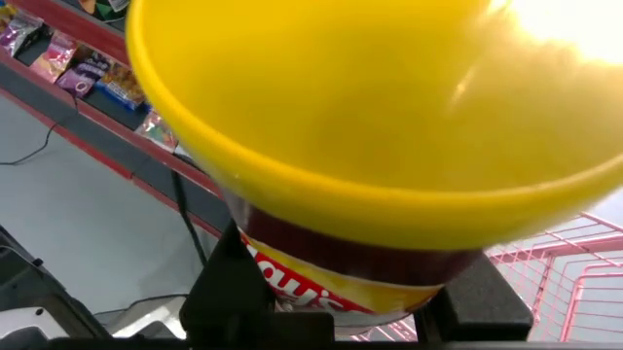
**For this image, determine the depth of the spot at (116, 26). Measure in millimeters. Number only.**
438

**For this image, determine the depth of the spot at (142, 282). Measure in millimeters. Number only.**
1163

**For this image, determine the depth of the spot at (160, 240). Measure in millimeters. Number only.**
1227

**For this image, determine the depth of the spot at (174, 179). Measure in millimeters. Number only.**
1215

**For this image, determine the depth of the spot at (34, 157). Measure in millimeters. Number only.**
1369

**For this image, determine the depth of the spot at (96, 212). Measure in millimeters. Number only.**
1273

